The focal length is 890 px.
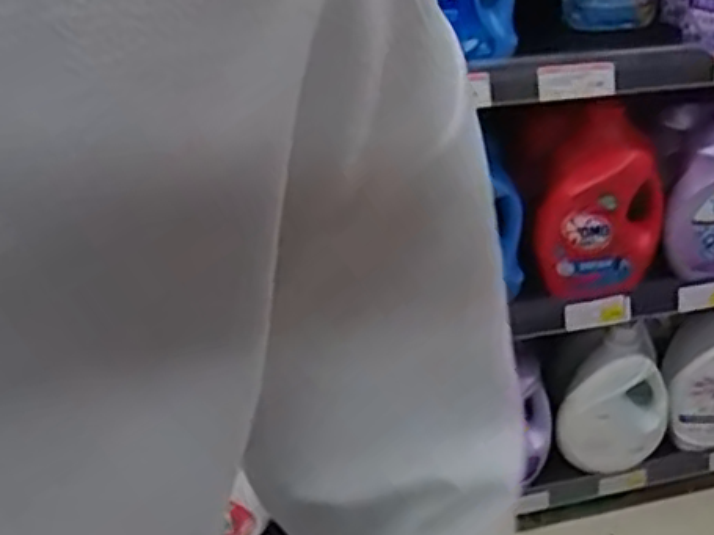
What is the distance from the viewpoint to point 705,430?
1453 millimetres

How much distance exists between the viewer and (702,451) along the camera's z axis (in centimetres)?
148.0

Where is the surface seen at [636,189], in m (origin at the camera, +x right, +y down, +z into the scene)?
(0.391, -0.113, 1.205)

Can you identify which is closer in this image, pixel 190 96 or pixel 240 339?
pixel 190 96

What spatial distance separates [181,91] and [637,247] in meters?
1.134

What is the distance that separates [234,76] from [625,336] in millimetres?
1249

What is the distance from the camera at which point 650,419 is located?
4.770ft

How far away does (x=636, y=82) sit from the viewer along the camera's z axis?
1.022m

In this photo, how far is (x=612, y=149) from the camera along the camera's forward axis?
1.154 meters

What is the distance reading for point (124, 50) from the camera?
19.7 centimetres

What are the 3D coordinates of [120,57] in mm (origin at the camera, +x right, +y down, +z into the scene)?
(-45, -41, 198)

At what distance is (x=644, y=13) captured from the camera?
112.1 cm

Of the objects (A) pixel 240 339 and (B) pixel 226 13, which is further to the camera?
(A) pixel 240 339

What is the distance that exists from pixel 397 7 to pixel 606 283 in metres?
1.094

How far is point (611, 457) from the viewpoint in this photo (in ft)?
4.825

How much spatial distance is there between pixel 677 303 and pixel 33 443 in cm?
116.8

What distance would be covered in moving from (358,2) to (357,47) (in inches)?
0.45

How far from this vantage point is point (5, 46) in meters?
0.190

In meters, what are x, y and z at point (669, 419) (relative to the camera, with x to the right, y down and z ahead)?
(0.538, 0.262, 1.449)

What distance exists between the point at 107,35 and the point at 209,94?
2.3 cm
